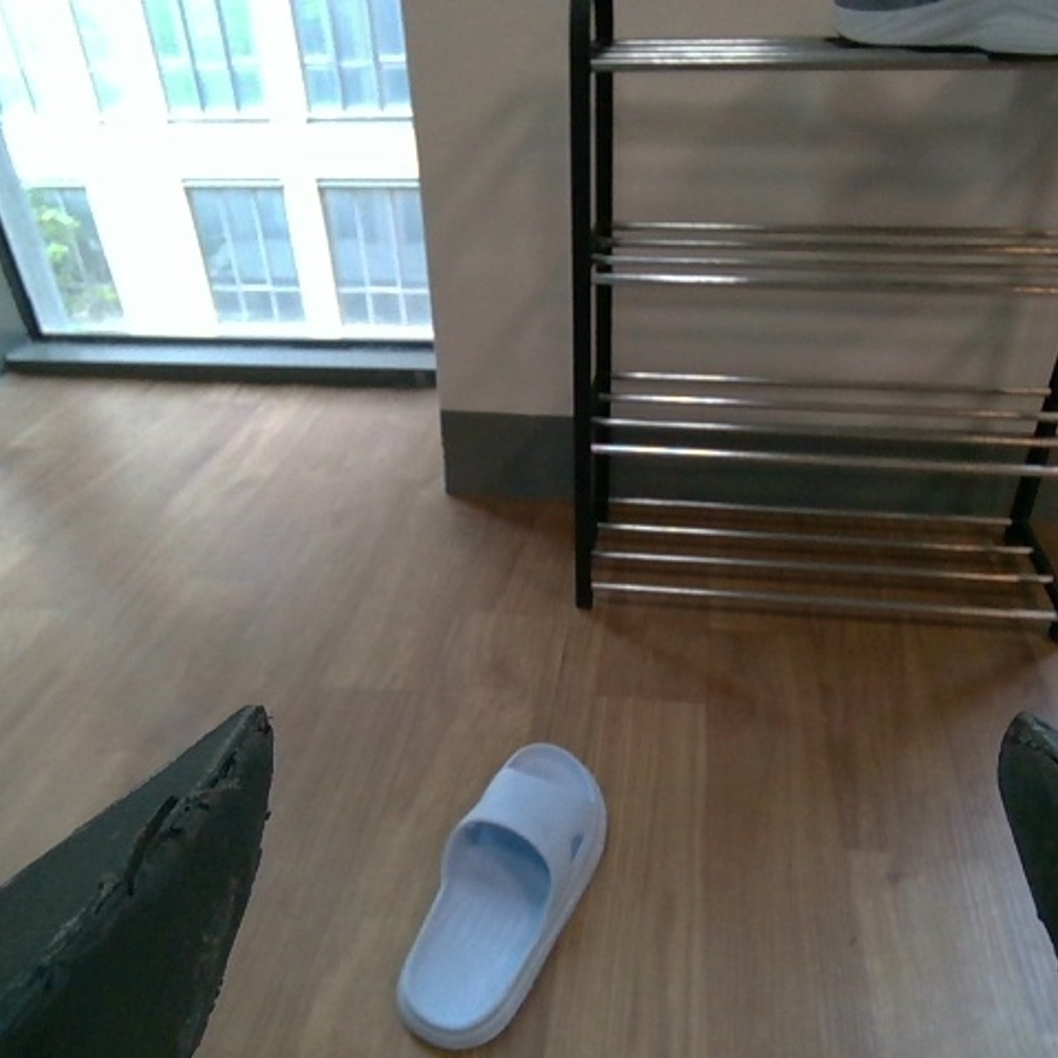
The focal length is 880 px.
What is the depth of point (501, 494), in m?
1.179
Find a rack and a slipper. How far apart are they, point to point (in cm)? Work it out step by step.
Rack: pixel (743, 549), depth ≈ 105.6 cm
Slipper: pixel (523, 854), depth ≈ 68.1 cm
Gap across the image ≈ 33.9 cm
Depth gap = 105.6 − 68.1 = 37.5 cm
Total distance = √(gap across the image² + depth gap²) = √(33.9² + 37.5²) = 50.6 cm
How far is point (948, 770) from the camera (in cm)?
76.3
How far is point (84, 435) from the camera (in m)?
1.336
